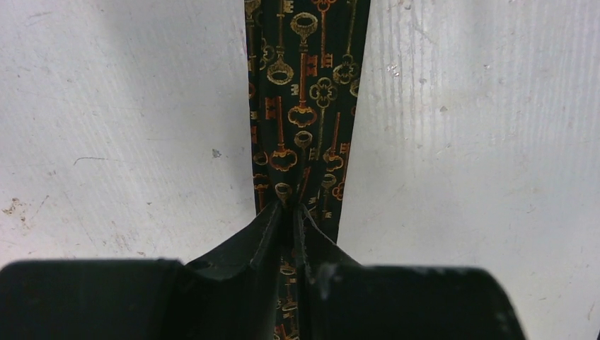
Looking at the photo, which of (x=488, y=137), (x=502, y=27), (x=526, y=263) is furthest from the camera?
(x=526, y=263)

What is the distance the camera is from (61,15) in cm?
13.3

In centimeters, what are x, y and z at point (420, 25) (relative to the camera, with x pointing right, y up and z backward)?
(5.3, 6.4, -13.1)

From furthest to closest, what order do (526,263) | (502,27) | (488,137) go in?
(526,263) > (488,137) > (502,27)

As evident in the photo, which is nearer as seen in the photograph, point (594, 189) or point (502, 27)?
point (502, 27)

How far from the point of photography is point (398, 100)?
145 mm

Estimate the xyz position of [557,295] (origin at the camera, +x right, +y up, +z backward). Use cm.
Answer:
(16.7, -7.8, -19.6)

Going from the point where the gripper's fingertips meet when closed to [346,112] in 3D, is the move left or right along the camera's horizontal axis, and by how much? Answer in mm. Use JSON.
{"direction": "right", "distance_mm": 27}

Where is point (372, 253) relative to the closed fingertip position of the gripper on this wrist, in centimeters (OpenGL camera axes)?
(5.0, -3.1, -3.5)

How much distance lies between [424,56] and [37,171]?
208 millimetres

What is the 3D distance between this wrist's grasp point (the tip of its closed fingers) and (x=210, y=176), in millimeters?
47

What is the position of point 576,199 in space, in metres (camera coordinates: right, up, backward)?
(0.152, -0.014, -0.166)

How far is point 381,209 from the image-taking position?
17.1cm

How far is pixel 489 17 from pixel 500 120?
0.05 metres

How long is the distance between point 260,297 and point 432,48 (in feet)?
0.41

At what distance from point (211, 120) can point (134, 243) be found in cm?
9.5

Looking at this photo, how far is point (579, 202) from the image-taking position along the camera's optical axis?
0.546 feet

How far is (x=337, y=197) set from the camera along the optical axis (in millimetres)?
161

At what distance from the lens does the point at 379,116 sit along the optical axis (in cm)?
14.9

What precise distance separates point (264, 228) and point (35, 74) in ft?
0.45

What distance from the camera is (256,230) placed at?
0.10 metres

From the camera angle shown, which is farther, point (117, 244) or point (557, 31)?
point (117, 244)

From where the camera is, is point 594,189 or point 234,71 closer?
point 234,71

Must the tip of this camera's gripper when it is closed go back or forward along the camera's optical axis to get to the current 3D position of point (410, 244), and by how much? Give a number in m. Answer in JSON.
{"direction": "forward", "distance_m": 0.031}

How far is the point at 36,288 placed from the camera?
32mm

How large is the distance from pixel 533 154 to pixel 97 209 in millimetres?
240

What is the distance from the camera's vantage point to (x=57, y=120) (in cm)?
15.3
